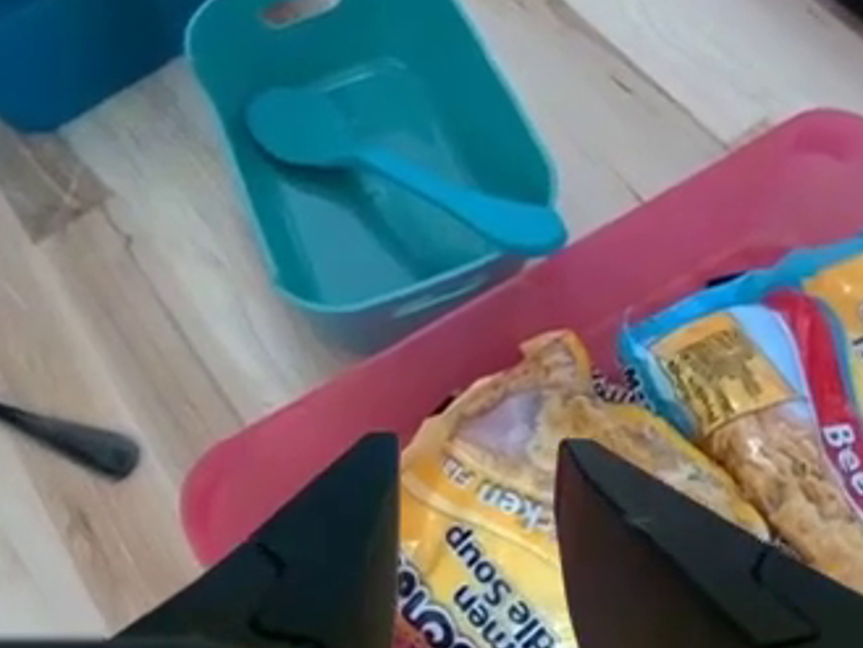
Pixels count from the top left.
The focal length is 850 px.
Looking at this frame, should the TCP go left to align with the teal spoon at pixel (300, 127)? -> Yes
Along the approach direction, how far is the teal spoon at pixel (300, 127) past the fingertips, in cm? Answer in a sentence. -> Counting only the direction the gripper points, the teal spoon at pixel (300, 127) is ahead of the jaw tips by 27.9 cm.
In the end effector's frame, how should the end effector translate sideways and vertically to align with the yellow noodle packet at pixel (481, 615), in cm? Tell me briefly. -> Shift 1.2 cm to the right and 11.1 cm down.
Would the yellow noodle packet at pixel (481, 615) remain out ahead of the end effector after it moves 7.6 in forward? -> No
